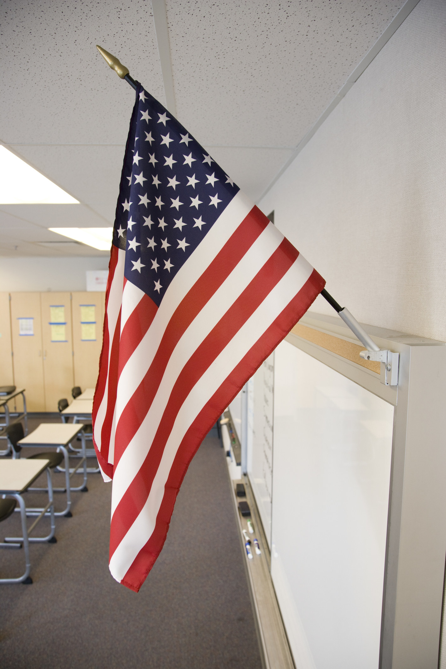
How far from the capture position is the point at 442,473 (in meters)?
0.64

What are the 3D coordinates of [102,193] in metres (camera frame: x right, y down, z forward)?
(-0.74, -0.87, 2.18)

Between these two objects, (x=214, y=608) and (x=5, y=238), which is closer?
(x=214, y=608)

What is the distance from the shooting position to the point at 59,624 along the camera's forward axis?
2.64 m

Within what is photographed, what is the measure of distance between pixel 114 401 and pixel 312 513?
80 centimetres

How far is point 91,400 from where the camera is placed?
17.4ft

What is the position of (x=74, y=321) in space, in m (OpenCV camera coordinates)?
(-2.75, -0.24, 6.56)

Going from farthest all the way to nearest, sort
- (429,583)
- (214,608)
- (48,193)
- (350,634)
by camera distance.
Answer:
(214,608), (48,193), (350,634), (429,583)

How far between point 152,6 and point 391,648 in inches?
51.5

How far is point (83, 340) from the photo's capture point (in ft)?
21.6

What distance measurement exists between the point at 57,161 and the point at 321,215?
117 centimetres

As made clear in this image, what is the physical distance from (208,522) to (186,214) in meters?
3.71

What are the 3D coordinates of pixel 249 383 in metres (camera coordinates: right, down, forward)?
(0.22, 0.42, 3.02)

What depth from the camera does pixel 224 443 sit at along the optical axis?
5062mm

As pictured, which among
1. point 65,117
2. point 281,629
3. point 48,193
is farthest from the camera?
point 48,193

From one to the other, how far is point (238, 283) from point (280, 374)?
1063 mm

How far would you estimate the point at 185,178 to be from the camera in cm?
79

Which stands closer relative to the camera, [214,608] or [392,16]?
[392,16]

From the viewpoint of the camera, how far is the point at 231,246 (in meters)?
0.78

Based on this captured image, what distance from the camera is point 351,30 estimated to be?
0.74m

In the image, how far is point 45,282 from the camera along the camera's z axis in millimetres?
7242

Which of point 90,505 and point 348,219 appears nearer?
point 348,219

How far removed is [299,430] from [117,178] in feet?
5.08
